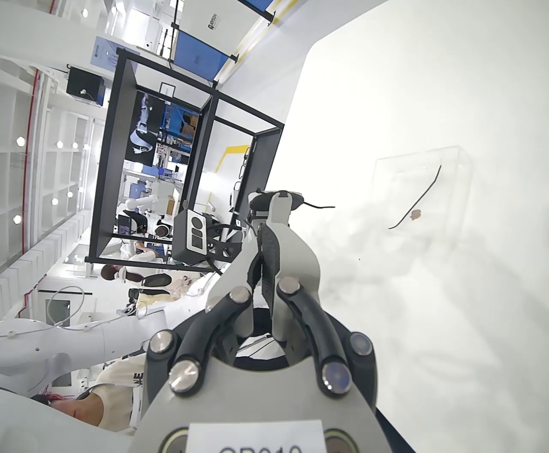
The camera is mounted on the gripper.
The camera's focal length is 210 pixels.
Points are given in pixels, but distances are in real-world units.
What's the as-the-crow-flies distance from point (143, 115) to point (233, 328)? Reply in plain English.
Close to 3730 millimeters.
What's the as-the-crow-flies distance from point (299, 161) to point (66, 186)? Reply in plain English.
Close to 4883 millimeters.
What's the as-the-crow-flies distance from point (426, 69) to point (348, 293)? Reply in plain English.
Close to 353 millimeters.
How far is point (426, 69) from where the picture was taken? Reply in plain English.
It's roughly 274 millimeters from the lens.
Is it point (299, 161) or point (348, 293) that's farther from the camera? Reply in plain English.
Point (299, 161), by depth.
What's farther from the viewpoint: point (233, 328) or point (66, 186)? Reply in plain English.
The farther one is point (66, 186).
what depth is point (200, 29) at
Reply in plain English.
Depth: 2338 millimeters.
For this image, determine the depth of point (143, 115). Reply in plain English.
Point (143, 115) sits about 2938 millimeters away.
